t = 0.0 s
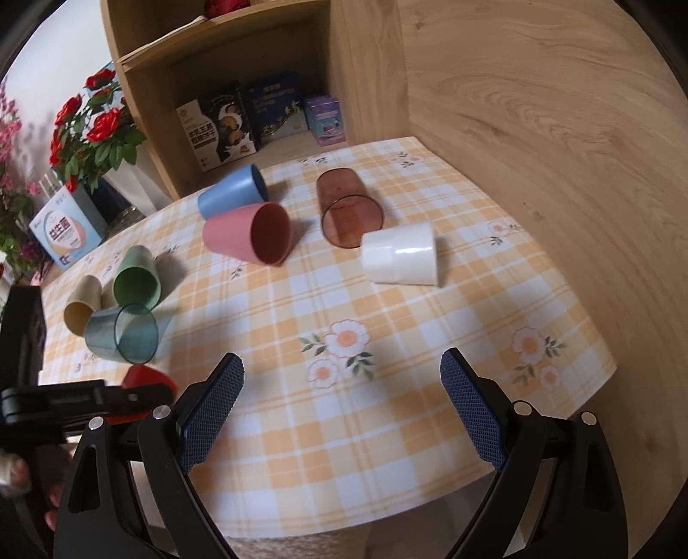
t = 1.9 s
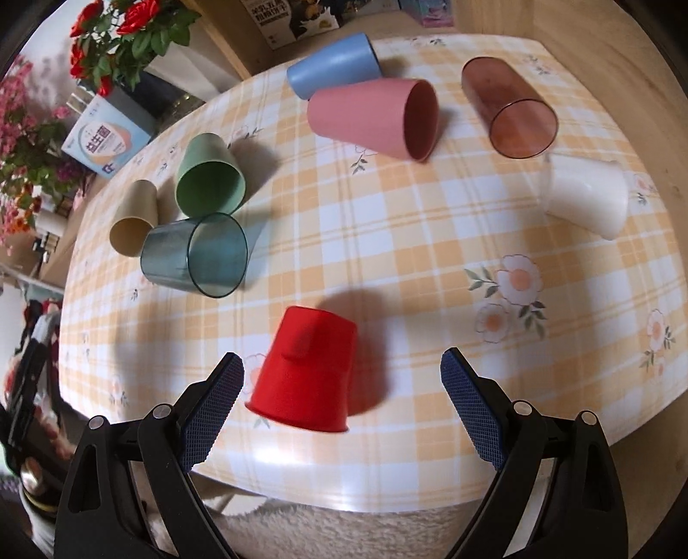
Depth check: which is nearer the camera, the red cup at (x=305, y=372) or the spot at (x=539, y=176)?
The red cup at (x=305, y=372)

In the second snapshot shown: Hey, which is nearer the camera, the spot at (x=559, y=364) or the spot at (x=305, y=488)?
The spot at (x=559, y=364)

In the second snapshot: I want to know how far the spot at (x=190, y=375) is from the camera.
22.1 cm

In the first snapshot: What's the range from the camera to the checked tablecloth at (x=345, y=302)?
26.1 cm

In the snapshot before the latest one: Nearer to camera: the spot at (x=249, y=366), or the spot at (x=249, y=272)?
The spot at (x=249, y=366)

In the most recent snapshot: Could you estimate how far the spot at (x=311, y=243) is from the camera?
21.7 cm

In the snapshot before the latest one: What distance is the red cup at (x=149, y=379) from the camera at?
16.0 cm

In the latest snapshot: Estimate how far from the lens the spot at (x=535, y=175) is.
17.4 cm

